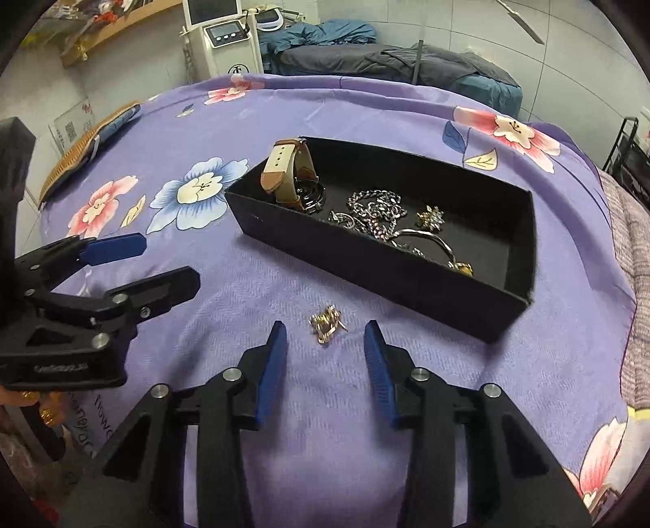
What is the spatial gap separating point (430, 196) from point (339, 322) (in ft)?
0.387

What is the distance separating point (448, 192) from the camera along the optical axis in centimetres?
16.2

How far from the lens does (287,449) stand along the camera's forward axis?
0.092 metres

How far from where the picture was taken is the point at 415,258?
0.103 metres

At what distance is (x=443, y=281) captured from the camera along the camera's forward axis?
10.2 cm

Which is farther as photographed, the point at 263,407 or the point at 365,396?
the point at 365,396

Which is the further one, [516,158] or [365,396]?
[516,158]

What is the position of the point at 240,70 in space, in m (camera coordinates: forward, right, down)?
(1.079, -0.486, -1.125)

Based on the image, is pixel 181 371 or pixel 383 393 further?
pixel 181 371

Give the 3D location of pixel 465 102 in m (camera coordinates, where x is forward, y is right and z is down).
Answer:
(0.300, 0.235, -0.266)

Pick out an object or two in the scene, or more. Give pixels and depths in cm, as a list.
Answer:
- purple floral bedspread (366,122): 30.1 cm

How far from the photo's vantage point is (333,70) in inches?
35.82

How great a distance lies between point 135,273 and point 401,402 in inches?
8.93

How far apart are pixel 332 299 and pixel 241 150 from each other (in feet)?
0.828

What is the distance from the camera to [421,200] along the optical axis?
18.2 cm

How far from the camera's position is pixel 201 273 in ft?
0.566

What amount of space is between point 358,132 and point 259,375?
0.295 meters

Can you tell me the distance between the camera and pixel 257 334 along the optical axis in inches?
5.37
